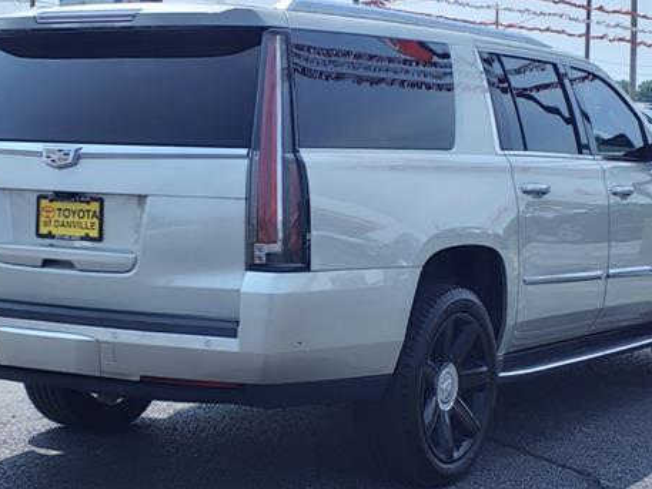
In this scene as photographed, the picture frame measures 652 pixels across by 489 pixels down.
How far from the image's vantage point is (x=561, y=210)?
5.71 meters

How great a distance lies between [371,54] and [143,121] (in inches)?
40.0

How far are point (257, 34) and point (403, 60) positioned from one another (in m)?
0.82

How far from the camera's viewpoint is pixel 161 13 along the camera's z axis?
454 cm

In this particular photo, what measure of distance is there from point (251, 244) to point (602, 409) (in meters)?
3.04

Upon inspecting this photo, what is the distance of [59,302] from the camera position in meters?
4.54

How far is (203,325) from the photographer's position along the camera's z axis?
4.22m

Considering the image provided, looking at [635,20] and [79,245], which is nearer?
[79,245]

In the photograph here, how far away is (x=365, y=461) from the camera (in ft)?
17.6

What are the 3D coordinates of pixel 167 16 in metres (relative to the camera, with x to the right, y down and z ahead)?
(-0.61, -0.88, 4.53)

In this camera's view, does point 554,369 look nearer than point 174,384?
No

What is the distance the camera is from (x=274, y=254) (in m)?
4.18

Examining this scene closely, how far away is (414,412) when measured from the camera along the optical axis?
472cm

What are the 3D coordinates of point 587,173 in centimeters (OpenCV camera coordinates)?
(132, -36, 601)

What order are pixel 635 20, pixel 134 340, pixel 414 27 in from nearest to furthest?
pixel 134 340 < pixel 414 27 < pixel 635 20

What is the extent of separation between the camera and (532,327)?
5.67m

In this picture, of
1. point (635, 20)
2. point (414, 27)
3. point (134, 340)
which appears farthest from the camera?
point (635, 20)

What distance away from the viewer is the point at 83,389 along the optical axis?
4.54 meters

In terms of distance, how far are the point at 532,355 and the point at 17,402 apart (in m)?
2.86

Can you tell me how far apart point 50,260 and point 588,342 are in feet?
9.94

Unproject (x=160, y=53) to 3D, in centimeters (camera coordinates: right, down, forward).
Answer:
(-65, -75, 461)

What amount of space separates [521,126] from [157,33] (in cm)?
192

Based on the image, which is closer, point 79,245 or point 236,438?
point 79,245
